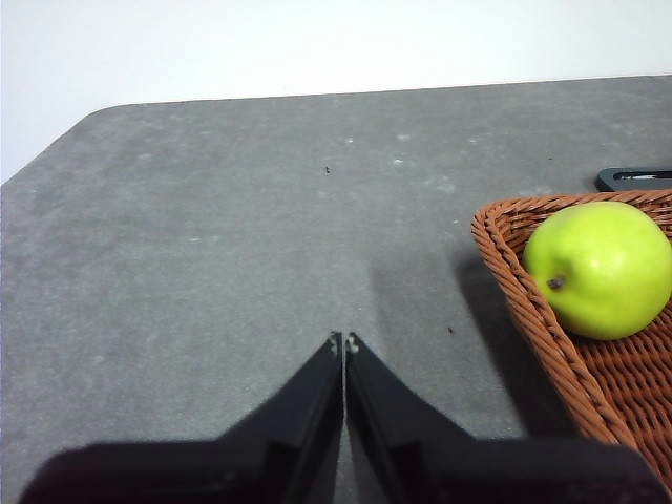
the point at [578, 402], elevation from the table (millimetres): 63
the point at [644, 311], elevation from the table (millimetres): 50
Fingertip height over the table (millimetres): 113
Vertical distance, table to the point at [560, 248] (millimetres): 73
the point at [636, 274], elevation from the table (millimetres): 68
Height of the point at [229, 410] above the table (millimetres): 0
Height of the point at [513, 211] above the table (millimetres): 61
